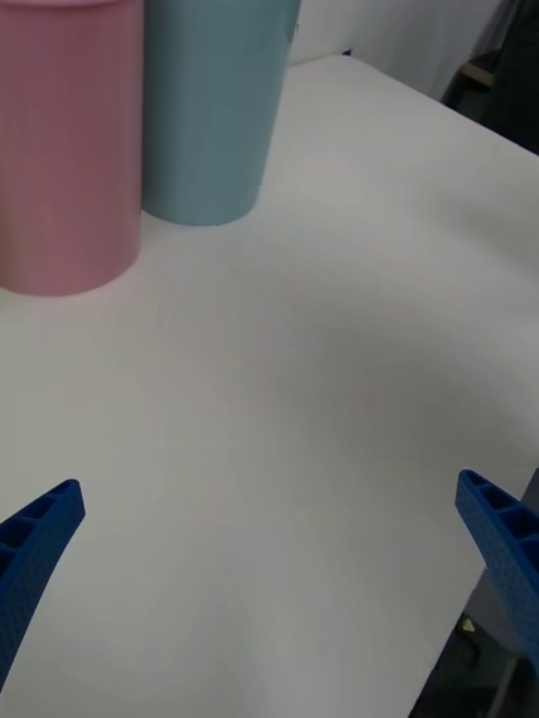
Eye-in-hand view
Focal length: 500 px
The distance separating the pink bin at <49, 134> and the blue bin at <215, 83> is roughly 15.4cm.
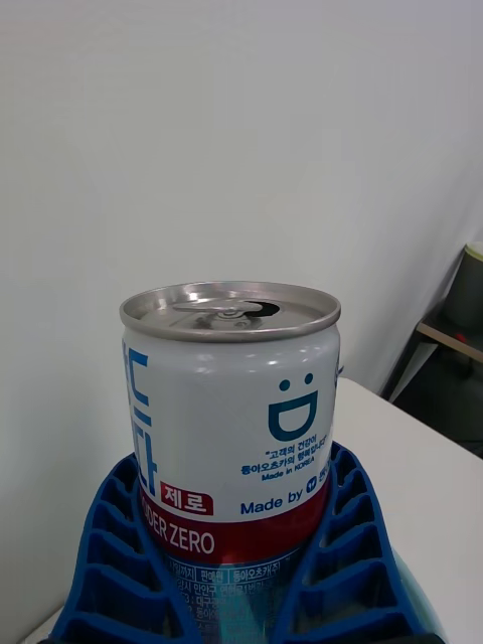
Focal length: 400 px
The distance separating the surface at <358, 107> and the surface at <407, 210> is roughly 28.8cm.
